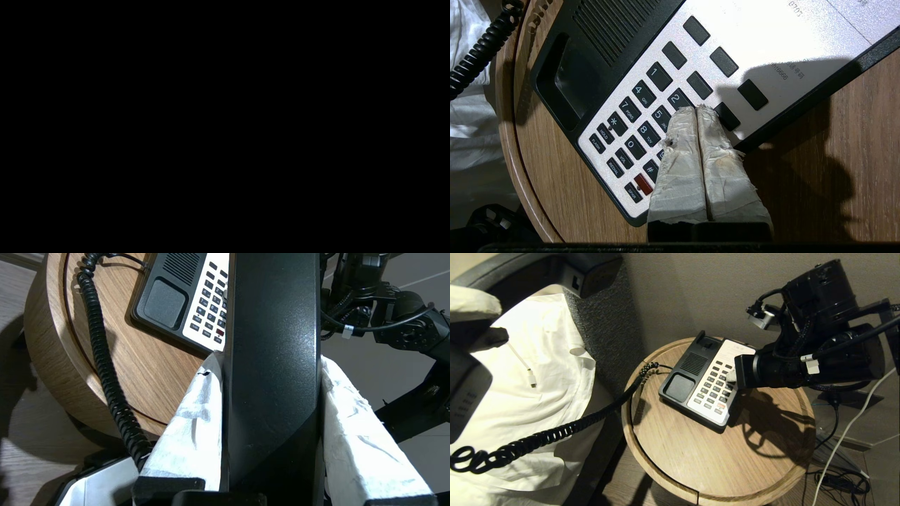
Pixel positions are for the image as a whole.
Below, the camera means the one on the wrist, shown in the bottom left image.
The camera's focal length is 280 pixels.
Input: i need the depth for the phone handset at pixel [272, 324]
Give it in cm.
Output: 9
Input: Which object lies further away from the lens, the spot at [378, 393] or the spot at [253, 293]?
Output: spot at [378, 393]
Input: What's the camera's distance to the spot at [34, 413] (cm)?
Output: 81
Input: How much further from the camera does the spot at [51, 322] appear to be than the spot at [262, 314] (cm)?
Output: 21
